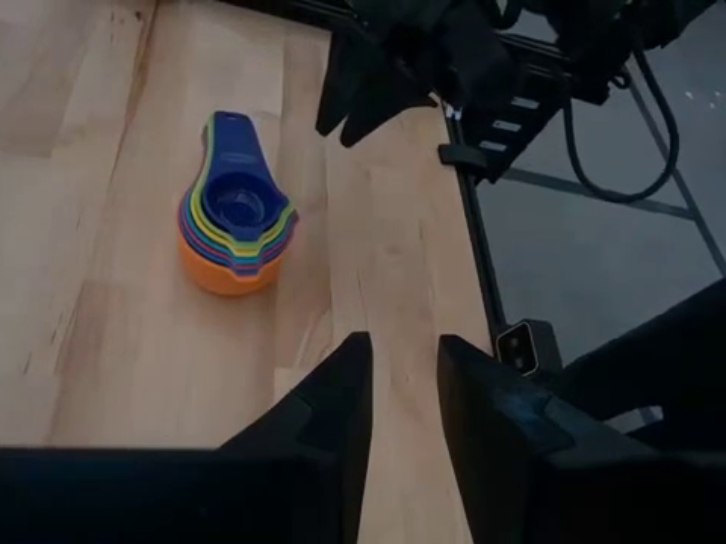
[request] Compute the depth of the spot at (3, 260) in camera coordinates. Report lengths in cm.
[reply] The spot at (3, 260) sits about 34.4 centimeters away.
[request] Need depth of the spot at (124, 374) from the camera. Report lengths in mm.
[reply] Estimated at 333 millimeters.
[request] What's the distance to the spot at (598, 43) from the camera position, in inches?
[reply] Somewhere near 26.4 inches.
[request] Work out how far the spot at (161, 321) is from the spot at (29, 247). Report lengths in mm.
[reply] Best guess: 108 millimeters.
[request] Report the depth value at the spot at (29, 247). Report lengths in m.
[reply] Its depth is about 0.355 meters.
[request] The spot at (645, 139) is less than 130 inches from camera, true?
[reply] yes
